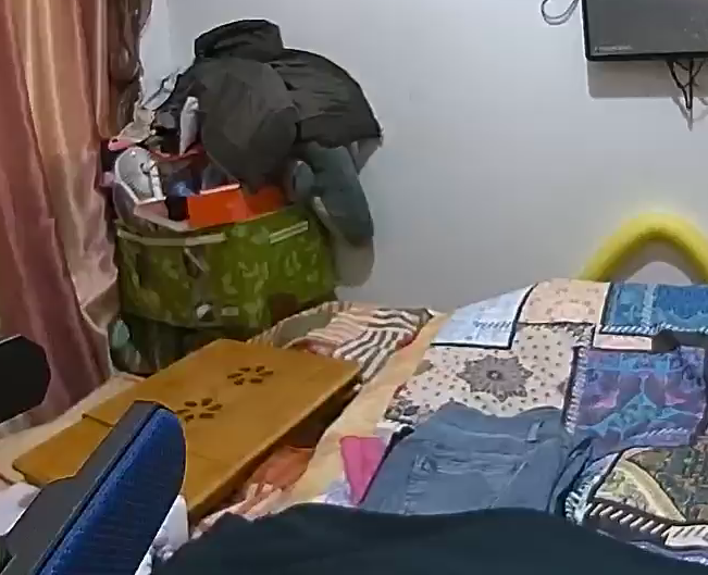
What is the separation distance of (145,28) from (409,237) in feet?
3.97

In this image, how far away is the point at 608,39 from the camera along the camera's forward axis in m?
1.46

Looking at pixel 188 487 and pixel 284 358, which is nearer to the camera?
pixel 188 487

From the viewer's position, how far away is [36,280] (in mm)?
1764

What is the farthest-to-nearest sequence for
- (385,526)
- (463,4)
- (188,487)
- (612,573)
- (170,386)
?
1. (463,4)
2. (170,386)
3. (188,487)
4. (385,526)
5. (612,573)

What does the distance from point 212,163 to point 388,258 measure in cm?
61.2

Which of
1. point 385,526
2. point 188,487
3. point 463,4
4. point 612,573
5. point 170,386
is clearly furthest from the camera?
point 463,4

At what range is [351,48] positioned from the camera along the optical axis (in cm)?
192.9

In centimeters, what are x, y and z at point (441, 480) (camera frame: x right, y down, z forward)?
(8.4, 19.8, 66.4)

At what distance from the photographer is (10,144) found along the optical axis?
1683 millimetres

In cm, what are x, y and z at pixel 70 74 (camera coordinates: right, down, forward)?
(-90.5, -63.1, 189.3)

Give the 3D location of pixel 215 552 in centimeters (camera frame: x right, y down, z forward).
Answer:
(-12.8, 23.4, 55.7)

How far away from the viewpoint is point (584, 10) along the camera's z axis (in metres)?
1.47

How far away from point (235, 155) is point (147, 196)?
387 mm

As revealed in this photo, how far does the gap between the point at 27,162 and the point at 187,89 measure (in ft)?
1.84

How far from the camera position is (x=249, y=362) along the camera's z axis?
1.17 metres

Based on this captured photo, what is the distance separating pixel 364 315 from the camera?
55.14 inches

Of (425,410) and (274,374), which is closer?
(425,410)

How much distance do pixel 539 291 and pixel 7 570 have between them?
1.05 metres

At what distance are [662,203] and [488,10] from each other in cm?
69.6

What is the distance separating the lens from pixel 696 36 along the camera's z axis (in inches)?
52.83

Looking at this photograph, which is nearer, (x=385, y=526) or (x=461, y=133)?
(x=385, y=526)

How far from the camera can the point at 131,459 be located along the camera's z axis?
0.329ft
